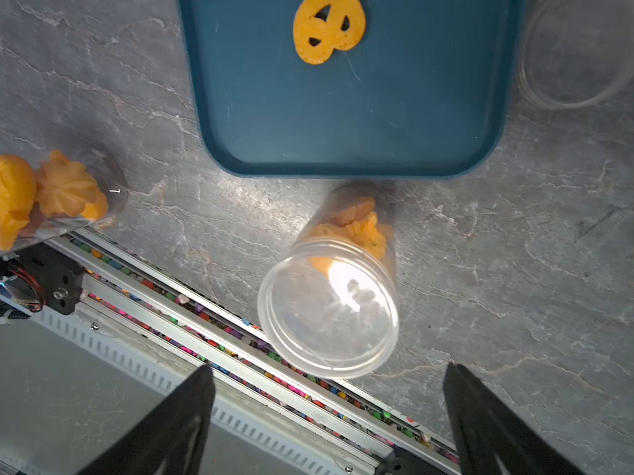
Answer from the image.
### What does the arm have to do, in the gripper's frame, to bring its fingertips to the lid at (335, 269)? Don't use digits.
right by zero centimetres; up by two centimetres; forward by four centimetres

